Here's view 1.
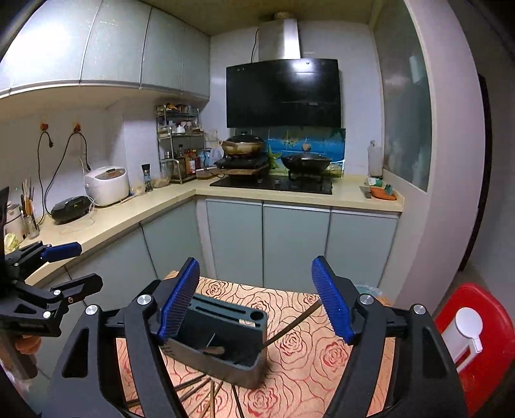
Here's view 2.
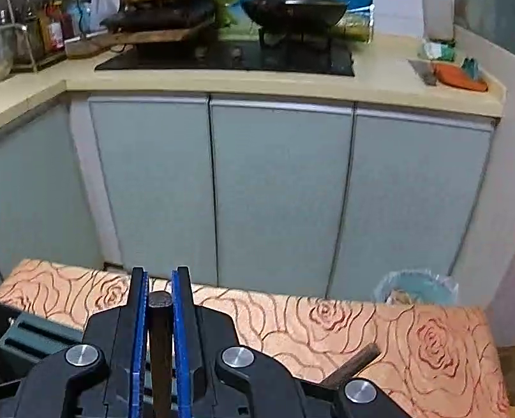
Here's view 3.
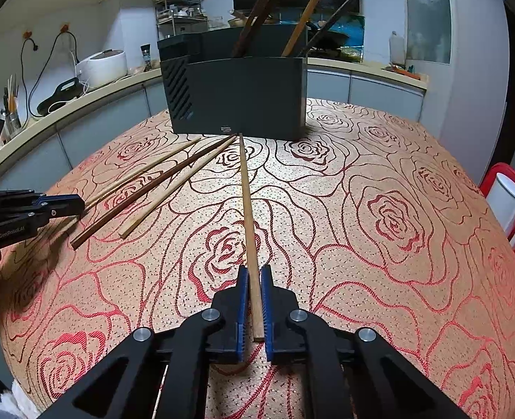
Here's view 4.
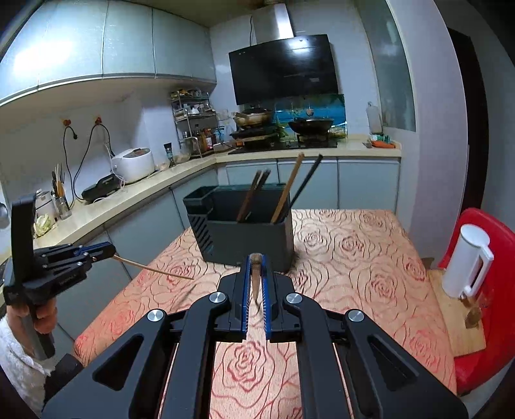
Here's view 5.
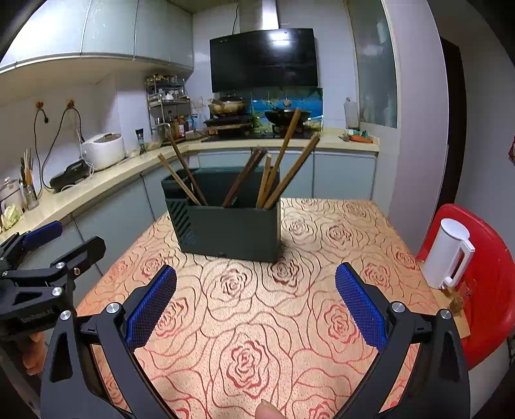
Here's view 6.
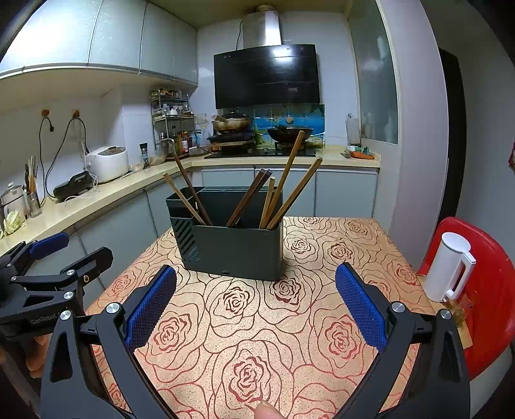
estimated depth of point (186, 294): 0.33 m
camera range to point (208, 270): 0.39 m
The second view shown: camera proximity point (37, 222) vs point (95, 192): point (37, 222)
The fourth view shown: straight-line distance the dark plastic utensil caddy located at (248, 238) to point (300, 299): 0.30 m
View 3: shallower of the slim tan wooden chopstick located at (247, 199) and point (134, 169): the slim tan wooden chopstick located at (247, 199)
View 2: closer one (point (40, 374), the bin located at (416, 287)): point (40, 374)
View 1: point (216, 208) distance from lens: 1.18 m
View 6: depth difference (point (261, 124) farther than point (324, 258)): 1.16 m
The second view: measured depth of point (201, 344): 0.09 m
